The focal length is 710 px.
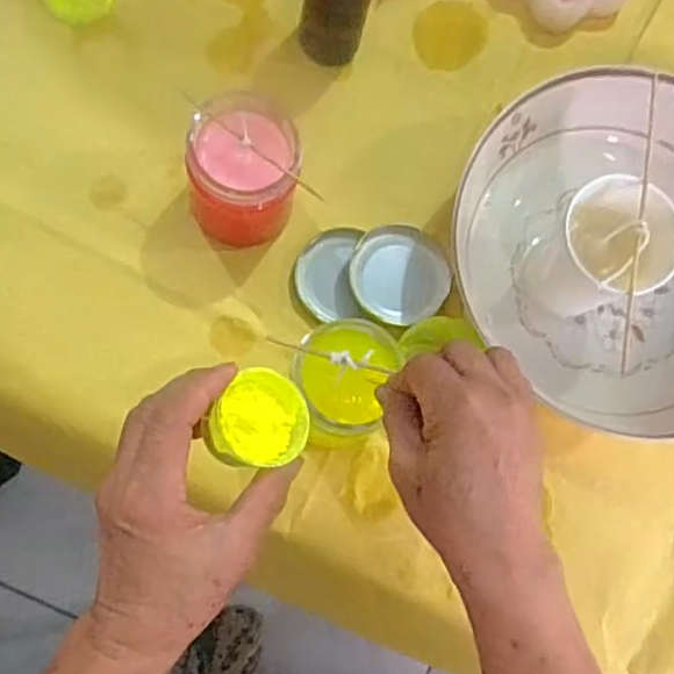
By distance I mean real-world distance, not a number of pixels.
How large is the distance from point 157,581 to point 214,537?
0.105ft

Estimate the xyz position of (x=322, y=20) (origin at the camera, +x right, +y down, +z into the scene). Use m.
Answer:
(-0.010, -0.204, 0.493)

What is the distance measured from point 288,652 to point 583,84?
2.823ft

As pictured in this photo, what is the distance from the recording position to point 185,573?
31.1 centimetres

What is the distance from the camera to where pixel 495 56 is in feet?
1.78

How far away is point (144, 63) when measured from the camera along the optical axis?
0.51 metres

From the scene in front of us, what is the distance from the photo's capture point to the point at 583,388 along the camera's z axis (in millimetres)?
492

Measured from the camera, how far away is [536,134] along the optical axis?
1.639 ft

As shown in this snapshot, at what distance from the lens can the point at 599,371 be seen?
0.50m

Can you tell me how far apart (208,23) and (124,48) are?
6.0cm

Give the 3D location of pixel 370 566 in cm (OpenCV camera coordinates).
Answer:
(2.2, 15.2, 45.3)

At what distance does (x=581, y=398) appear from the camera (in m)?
0.49

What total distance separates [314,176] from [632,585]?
0.36m

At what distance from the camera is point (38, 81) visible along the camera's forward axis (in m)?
0.49

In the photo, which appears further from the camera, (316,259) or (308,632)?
(308,632)

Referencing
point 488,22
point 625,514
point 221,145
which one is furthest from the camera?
point 488,22

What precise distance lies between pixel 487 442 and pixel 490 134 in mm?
234

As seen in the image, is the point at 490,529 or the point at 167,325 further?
the point at 167,325

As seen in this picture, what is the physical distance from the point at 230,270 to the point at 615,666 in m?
0.37

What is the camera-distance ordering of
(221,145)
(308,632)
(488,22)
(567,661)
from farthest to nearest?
1. (308,632)
2. (488,22)
3. (221,145)
4. (567,661)

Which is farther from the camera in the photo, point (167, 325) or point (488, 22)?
point (488, 22)

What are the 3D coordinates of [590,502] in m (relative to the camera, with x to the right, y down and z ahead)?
(0.176, 0.116, 0.485)

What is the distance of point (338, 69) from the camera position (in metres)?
0.53
